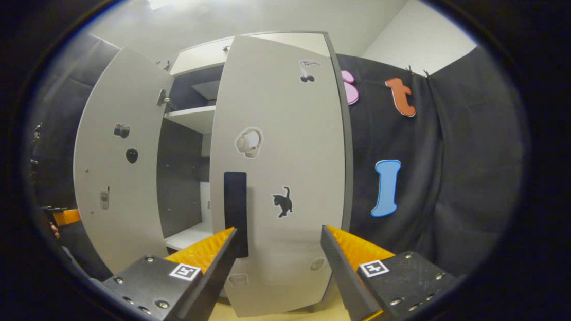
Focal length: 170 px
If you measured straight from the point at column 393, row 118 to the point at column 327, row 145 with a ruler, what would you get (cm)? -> Roughly 62.7cm.
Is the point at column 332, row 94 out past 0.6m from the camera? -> No.
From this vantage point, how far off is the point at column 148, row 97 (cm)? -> Looks like 29.5cm.
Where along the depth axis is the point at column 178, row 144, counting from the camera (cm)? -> About 48.9cm from the camera.
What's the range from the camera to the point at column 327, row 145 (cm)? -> Close to 31.5cm.
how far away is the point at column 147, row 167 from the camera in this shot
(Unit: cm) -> It's about 32.7cm away.
